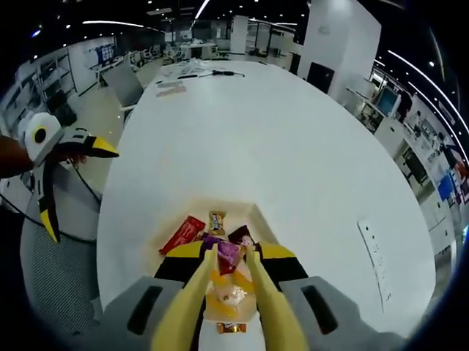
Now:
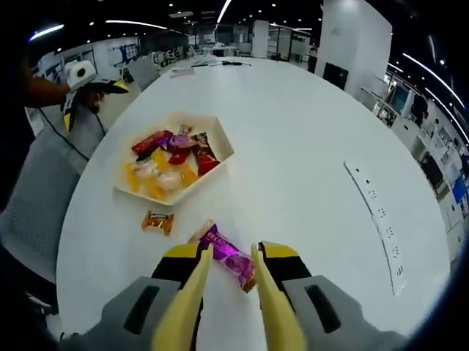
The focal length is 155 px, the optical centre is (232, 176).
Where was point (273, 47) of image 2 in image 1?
[252, 42]
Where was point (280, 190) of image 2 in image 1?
[317, 271]
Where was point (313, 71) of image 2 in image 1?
[296, 70]
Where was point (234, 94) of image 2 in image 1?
[247, 135]
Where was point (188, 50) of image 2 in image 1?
[165, 47]
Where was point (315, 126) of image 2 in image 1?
[333, 179]
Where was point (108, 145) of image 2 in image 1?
[114, 225]
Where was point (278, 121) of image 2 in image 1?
[303, 181]
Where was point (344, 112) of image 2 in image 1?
[349, 145]
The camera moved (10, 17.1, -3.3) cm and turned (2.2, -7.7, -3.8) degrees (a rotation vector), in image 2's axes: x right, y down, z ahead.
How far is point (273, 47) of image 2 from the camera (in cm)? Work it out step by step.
Same point in image 1: (252, 42)
Lens distortion: too large to triangulate
Estimated depth ≈ 435.4 cm
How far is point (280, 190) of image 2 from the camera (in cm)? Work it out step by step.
Same point in image 1: (317, 271)
Lens distortion: too large to triangulate
Estimated depth ≈ 21.7 cm
